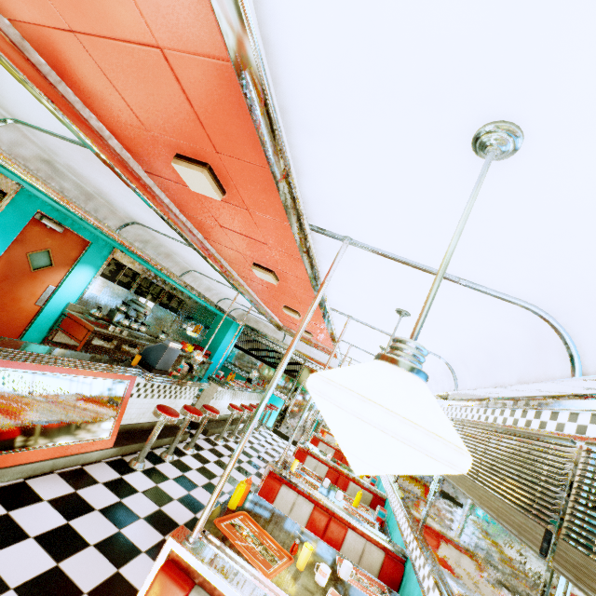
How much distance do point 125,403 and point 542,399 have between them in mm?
4592

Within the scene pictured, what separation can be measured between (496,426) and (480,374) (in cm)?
60

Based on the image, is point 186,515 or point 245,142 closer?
point 245,142

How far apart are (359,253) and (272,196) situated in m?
0.80

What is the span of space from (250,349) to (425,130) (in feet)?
35.1

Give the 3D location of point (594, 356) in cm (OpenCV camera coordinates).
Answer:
(148, 29, 148)

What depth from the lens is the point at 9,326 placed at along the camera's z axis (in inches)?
202

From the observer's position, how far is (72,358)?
10.8 feet

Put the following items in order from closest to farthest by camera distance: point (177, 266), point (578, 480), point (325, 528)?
1. point (578, 480)
2. point (325, 528)
3. point (177, 266)

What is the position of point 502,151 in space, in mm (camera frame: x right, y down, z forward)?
(662, -475, 965)

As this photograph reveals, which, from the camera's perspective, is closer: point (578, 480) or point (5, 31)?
point (578, 480)

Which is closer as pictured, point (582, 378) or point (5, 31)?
point (582, 378)

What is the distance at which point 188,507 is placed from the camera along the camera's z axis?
152 inches

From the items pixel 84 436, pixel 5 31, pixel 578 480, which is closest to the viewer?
pixel 578 480

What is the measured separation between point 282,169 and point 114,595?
3.37 metres

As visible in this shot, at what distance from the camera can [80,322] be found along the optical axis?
5.60 meters

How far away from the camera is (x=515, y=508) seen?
1.70 m

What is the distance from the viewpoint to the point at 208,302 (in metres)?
8.40

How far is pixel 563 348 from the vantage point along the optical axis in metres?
1.69

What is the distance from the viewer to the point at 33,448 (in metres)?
2.99

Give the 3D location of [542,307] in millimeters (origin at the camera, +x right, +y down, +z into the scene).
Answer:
(1374, 55, 1675)

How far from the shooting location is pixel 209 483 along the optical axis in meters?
4.71

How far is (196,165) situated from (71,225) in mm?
4431
